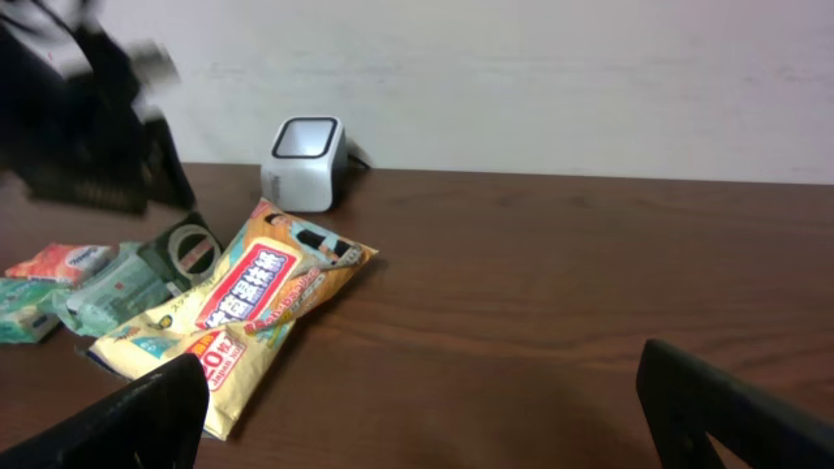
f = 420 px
- Which way, right or left, should the snack bag at (288, 262) be pushed, as seen from the camera, to bring it to the middle of the picture? Return JSON.
- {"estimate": "right"}
- Would a sideways shift to the camera's left take the gripper toward or away from the teal packet at (28, 321)? Return JSON.
- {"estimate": "toward"}
